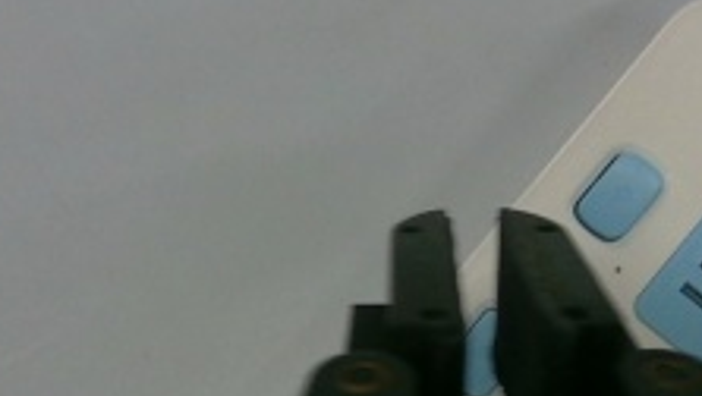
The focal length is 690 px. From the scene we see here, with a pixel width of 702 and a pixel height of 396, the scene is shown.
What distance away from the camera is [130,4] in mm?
205

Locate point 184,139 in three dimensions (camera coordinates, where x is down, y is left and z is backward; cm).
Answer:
(-1.6, 4.5, -19.4)

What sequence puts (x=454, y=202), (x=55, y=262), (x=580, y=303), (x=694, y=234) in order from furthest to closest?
(x=55, y=262) > (x=454, y=202) > (x=694, y=234) > (x=580, y=303)

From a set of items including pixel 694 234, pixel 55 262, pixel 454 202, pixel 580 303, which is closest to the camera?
pixel 580 303

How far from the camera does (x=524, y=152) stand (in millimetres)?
173

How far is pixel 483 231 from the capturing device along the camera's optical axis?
172 millimetres

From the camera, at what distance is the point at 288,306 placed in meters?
0.179

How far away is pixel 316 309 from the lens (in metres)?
0.177

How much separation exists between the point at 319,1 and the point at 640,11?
0.283 ft

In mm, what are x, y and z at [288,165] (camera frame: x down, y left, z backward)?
(-9, 16, -186)

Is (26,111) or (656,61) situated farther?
(26,111)

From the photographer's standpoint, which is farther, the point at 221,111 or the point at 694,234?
the point at 221,111

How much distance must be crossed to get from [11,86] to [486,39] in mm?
137

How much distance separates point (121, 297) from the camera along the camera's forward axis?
7.45 inches

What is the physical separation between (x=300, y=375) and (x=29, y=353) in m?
0.076

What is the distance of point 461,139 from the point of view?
0.581ft

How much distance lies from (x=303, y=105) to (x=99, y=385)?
9.2 centimetres

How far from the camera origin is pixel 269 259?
0.598 feet

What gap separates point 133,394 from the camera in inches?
7.22

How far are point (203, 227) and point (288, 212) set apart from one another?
0.078 ft

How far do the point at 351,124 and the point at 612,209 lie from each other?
76 millimetres

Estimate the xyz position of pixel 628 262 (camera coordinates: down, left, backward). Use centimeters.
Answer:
(1.3, -5.6, -13.3)

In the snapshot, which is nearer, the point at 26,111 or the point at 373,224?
the point at 373,224
